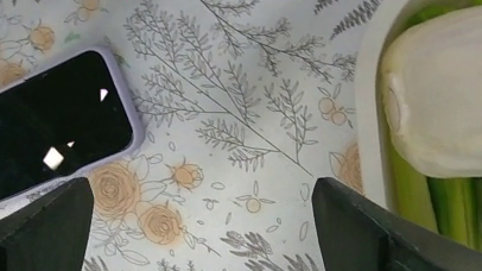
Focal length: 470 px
- Which one is less far from the gripper tips: the white vegetable near <480, 81> or the phone near <65, 120>?
- the white vegetable
- Based on this wrist cam shot, is the lilac case near <63, 55> left of where the TCP is now? Answer yes or no.
- yes
- What is the distance between the camera and the lilac case near <63, 55>? I need it in centimeters. A rough figure will do. Don't use digits.
- thirty-two centimetres
